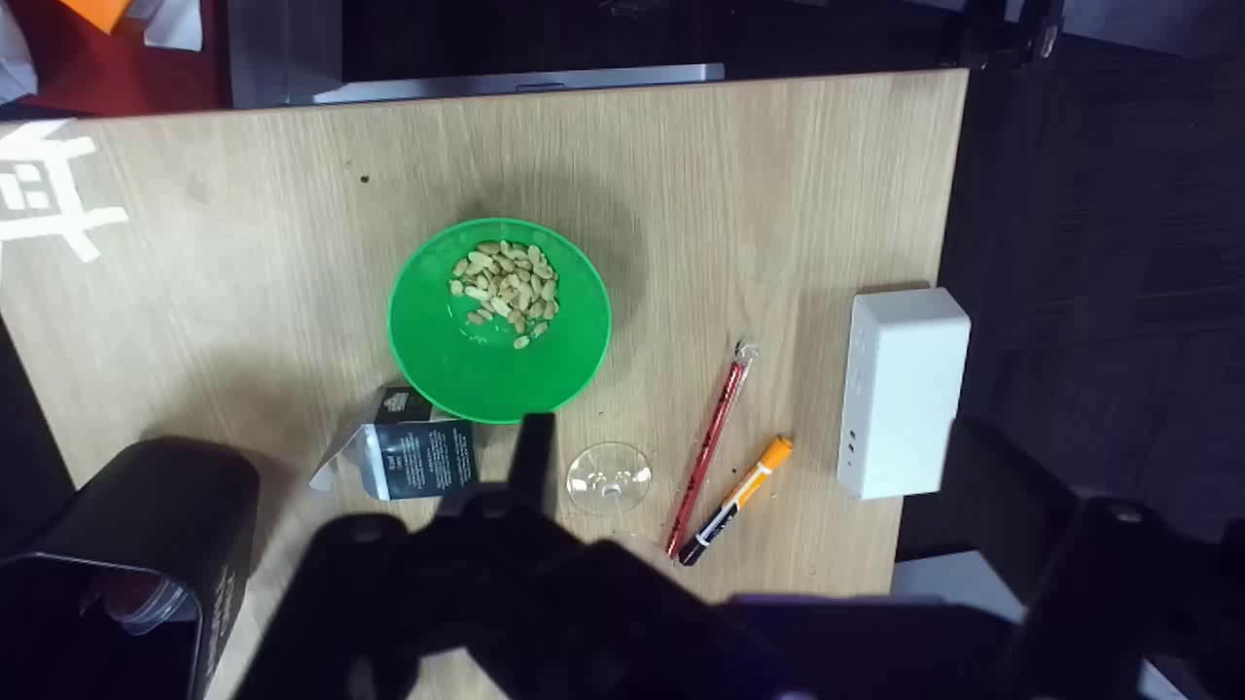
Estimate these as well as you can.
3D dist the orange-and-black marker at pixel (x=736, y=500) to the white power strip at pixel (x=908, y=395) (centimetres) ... 18.9
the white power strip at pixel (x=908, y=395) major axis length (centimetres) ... 18.4
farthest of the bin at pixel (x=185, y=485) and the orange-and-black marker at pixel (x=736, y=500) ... orange-and-black marker
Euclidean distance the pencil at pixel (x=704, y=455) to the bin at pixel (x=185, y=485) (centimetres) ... 41.8
